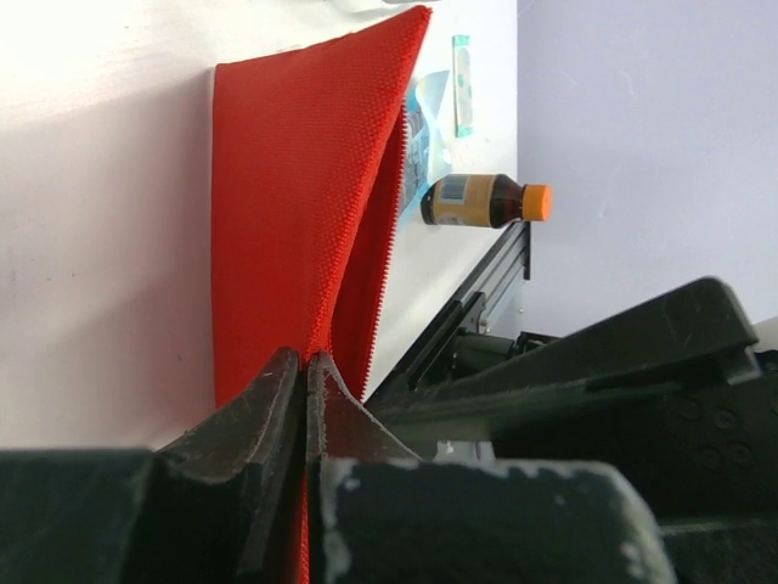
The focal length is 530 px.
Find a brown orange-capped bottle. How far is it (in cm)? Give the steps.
Position in the image: (483, 202)
Edge pixels: (486, 174), (486, 228)
Size in the image = 228 − 174 = 54 px
Real size ≈ 4.3 cm
Depth = focal length × real size / size in the image = 530 × 4.3 / 54 = 42.2 cm
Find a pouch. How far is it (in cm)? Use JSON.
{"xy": [300, 196], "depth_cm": 15.6}
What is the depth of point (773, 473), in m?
0.141
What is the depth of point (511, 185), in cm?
41.7
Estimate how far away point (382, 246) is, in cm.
16.0
